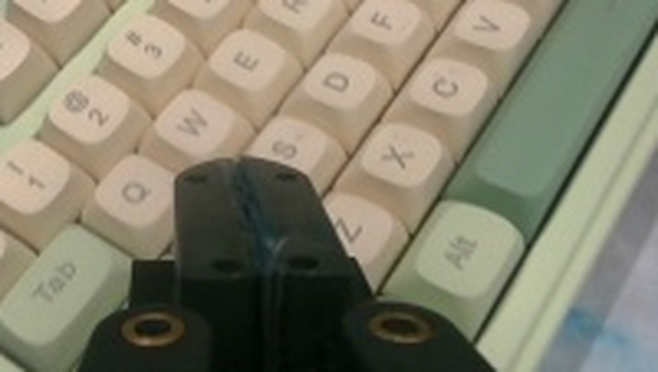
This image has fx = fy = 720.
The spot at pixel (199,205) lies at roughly 3.9 inches from the camera.
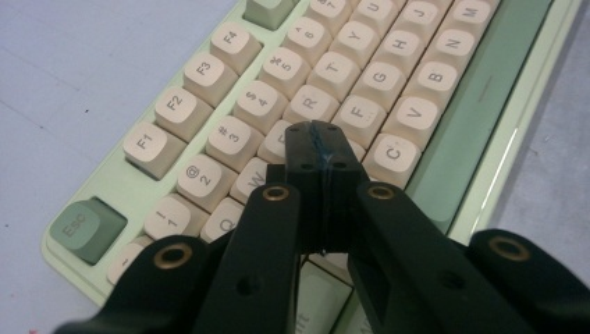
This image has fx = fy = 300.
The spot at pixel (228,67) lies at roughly 5.1 inches from the camera.
